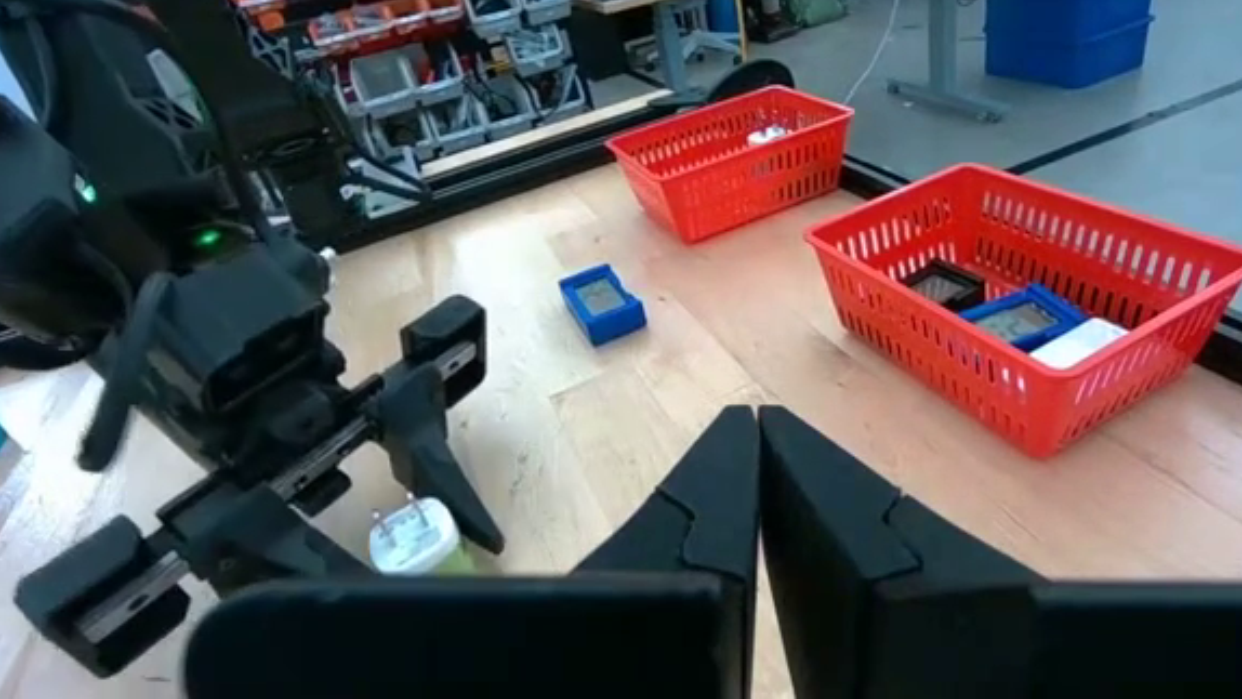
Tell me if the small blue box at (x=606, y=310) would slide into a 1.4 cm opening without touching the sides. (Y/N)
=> N.
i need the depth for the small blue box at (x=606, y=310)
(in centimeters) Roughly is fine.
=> Approx. 40 cm.
